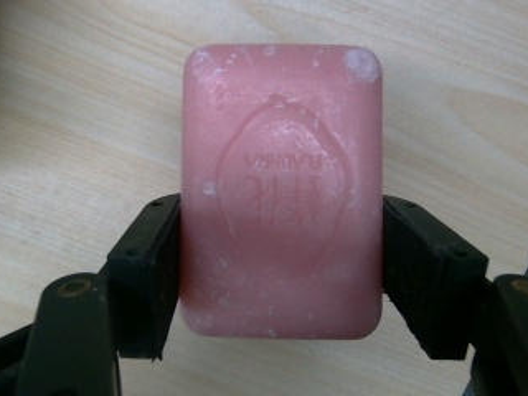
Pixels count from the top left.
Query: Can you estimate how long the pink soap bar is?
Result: 2.8 in
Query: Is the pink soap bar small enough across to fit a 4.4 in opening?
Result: yes
